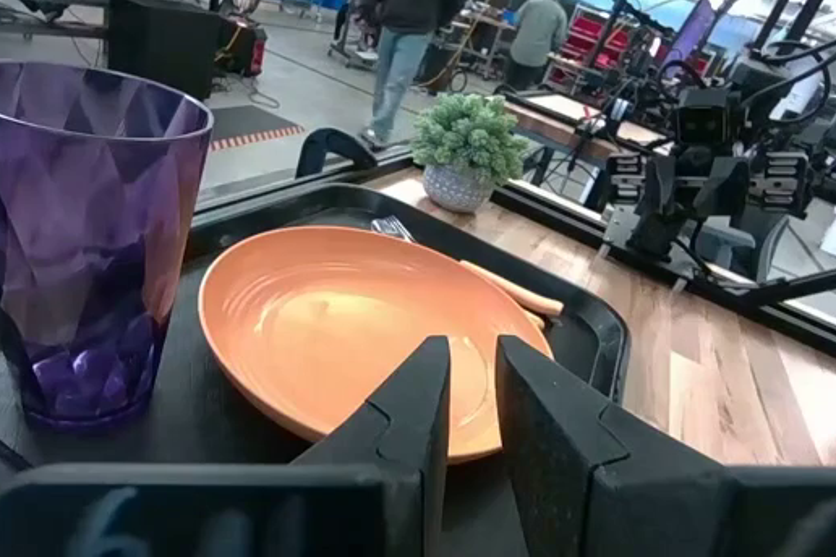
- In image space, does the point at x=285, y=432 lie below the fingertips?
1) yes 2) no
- 1)
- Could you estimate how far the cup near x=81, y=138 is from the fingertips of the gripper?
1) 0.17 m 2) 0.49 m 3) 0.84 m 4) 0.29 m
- 1)
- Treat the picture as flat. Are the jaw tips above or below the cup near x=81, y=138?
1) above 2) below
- 2)
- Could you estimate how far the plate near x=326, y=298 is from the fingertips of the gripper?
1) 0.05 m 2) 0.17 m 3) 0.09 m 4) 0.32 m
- 4)
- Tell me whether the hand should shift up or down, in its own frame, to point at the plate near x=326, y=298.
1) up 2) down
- 2)
